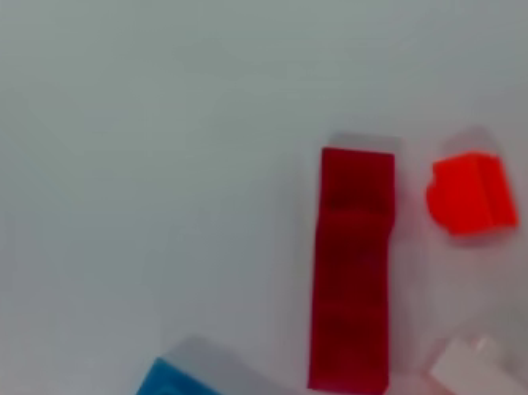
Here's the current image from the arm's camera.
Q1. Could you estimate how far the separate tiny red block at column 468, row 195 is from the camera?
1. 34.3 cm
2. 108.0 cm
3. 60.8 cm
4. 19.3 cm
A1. 4. 19.3 cm

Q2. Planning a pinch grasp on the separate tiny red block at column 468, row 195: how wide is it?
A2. 1.7 cm

